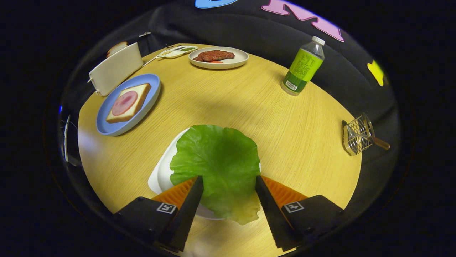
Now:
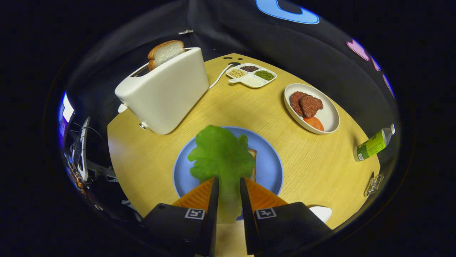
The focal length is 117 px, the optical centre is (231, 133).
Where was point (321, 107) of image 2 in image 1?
[231, 57]
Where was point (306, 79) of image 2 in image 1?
[233, 47]
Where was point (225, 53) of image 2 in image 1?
[172, 44]
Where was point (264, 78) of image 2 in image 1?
[184, 51]
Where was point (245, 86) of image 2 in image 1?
[168, 58]
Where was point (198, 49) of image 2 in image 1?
[136, 43]
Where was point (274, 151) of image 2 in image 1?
[157, 79]
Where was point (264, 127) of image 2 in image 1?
[166, 75]
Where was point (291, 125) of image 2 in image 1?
[190, 70]
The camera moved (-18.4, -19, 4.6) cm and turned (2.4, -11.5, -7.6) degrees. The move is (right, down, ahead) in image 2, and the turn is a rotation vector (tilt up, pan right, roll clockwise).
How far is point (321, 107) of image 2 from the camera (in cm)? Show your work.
In image 1: (231, 57)
Lens distortion: too large to triangulate
Estimated depth ~ 28.5 cm
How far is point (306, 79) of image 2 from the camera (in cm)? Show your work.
In image 1: (233, 47)
Lens distortion: too large to triangulate
Estimated depth ~ 40.4 cm
